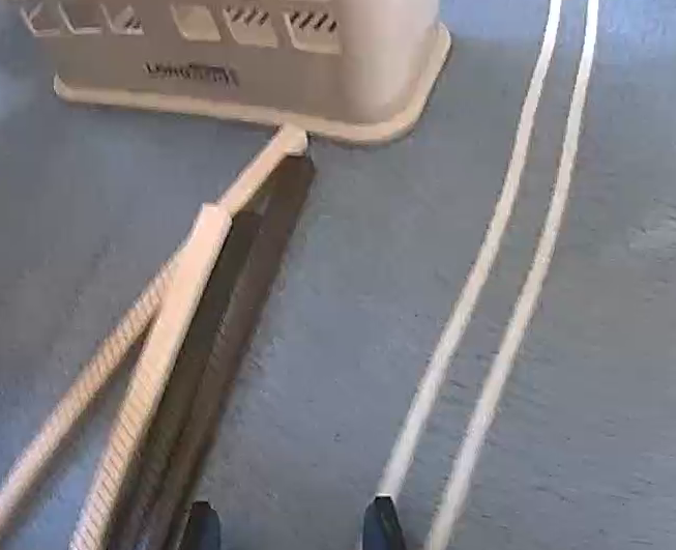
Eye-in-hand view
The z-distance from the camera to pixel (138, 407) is 132 millimetres.
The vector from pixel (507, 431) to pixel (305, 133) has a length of 96 millimetres.
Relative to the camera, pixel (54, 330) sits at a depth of 153 millimetres.
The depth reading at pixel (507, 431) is 127 millimetres.
